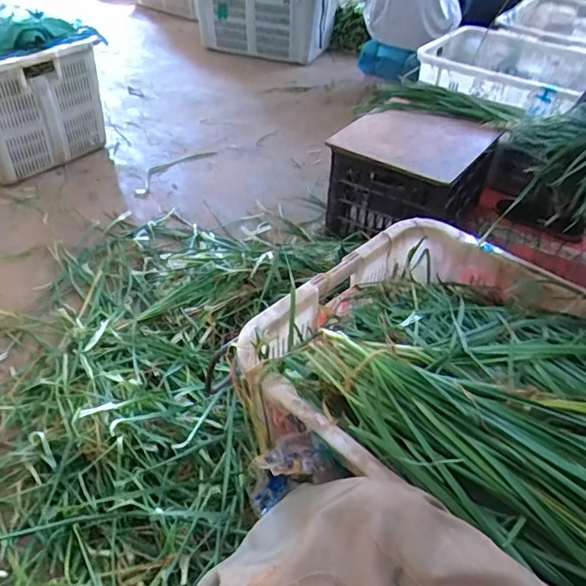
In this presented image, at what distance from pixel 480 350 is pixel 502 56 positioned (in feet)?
4.89

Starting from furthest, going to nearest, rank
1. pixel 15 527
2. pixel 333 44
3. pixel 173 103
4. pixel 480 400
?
pixel 333 44, pixel 173 103, pixel 15 527, pixel 480 400

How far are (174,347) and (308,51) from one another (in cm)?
186.2

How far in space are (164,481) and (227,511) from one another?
0.12 m

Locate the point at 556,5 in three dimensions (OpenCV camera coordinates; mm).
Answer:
(1186, -1292, 2300)

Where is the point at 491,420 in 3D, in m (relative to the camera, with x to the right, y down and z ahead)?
(0.209, 0.134, 0.539)

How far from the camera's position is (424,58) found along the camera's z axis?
1.59 meters

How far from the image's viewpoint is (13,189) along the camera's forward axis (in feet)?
5.22

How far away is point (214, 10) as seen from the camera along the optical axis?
96.55 inches

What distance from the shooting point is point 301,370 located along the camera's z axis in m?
0.63

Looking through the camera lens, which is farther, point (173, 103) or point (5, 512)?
point (173, 103)

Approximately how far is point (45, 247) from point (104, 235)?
15.3 cm

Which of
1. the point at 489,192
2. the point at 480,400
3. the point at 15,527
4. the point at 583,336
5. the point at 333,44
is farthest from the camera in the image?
the point at 333,44

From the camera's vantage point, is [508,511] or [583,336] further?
[583,336]

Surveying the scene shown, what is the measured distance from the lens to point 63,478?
2.818ft

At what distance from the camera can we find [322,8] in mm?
2328

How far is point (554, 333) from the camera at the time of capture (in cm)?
71.7

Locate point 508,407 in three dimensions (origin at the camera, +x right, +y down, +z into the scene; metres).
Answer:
(0.239, 0.127, 0.569)

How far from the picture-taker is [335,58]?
2.62 metres

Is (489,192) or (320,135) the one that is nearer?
(489,192)

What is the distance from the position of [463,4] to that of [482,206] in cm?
96.2

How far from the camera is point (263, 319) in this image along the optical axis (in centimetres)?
70.3

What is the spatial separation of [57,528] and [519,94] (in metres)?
1.48
